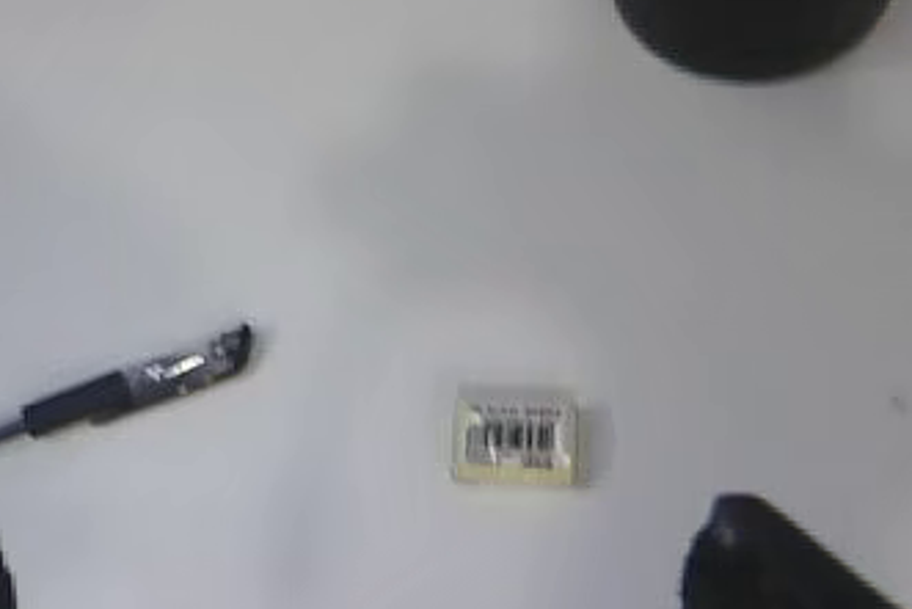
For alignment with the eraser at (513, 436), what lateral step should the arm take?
4.9 cm to the right, more or less.
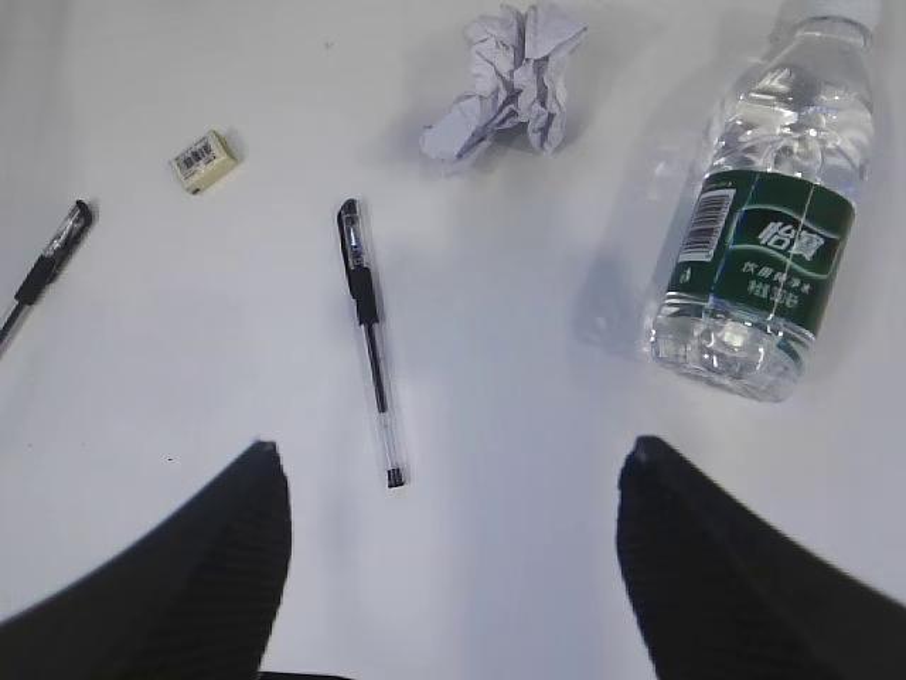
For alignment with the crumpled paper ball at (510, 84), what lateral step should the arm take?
3.3 cm to the right, more or less.
